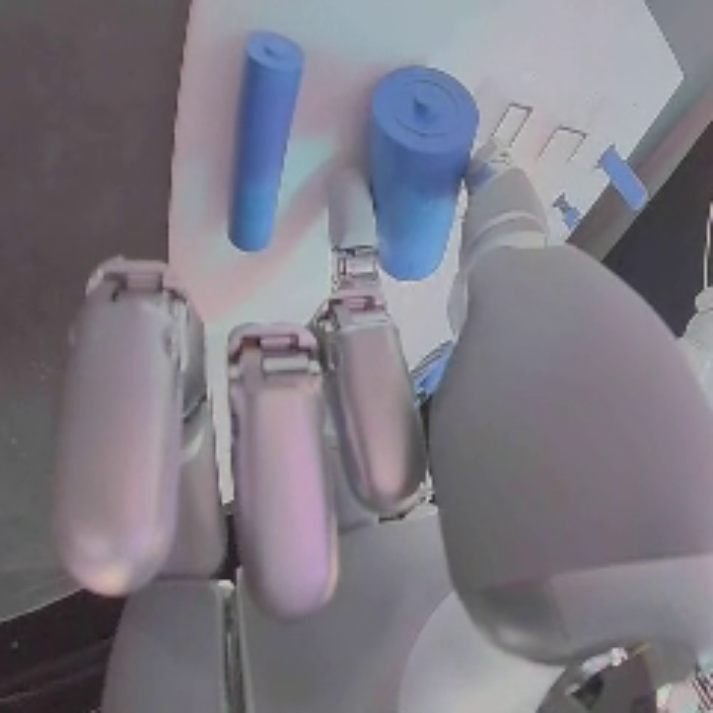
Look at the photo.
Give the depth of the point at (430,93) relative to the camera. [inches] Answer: 4 inches.
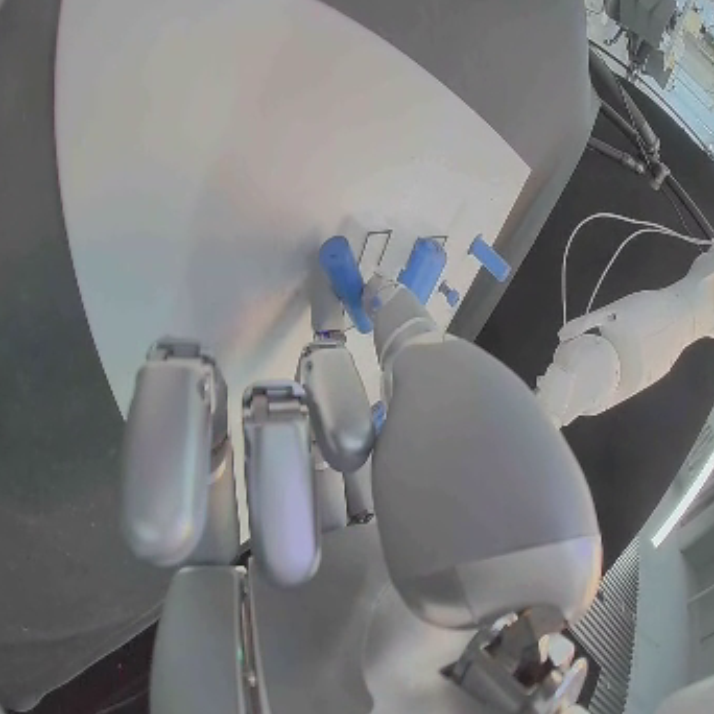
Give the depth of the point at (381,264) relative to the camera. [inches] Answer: 6 inches.
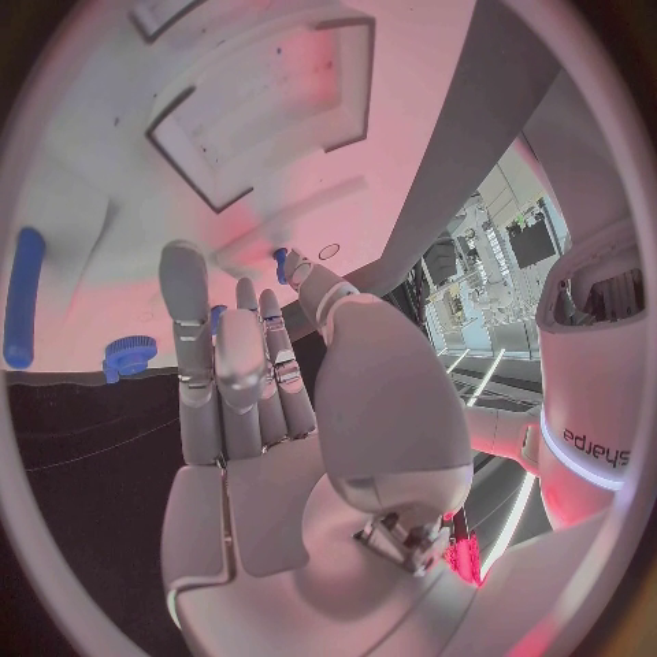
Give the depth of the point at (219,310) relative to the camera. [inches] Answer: 6 inches.
